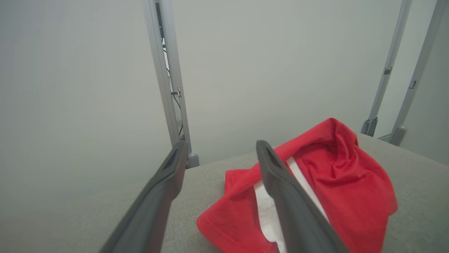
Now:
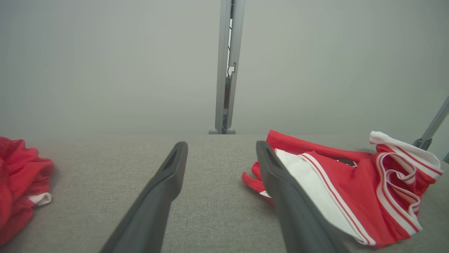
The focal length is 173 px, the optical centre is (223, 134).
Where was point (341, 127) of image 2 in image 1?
[300, 126]
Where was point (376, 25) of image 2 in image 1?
[308, 26]
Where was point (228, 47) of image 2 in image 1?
[167, 69]
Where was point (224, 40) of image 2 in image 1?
[160, 63]
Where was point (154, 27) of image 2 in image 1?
[74, 65]
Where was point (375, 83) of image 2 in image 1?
[320, 80]
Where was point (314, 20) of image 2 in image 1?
[249, 31]
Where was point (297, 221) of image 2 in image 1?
on the gripper
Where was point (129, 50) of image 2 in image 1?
[49, 97]
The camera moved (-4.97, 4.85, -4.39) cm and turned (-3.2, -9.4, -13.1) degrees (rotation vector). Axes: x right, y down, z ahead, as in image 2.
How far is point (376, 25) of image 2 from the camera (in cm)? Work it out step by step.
Same point in image 1: (308, 26)
Lens distortion: too large to triangulate
Estimated depth ≈ 55.4 cm
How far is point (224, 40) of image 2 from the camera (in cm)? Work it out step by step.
Same point in image 1: (160, 63)
Lens distortion: small
Corrected for the turn = (160, 63) rotated by (3.2, 9.4, 13.1) degrees = (207, 45)
Disparity in x = 207 − 224 = -17 px
Pixels from centre = 207 − 223 = -16 px
Depth = (focal length × move right − pixels from centre × move ahead) / disparity = (173 × (-4.97) − (-16) × (-4.39)) / (-17) = (-859.81 − 70.24) / (-17) = -930.05 / (-17) = 54.7 cm
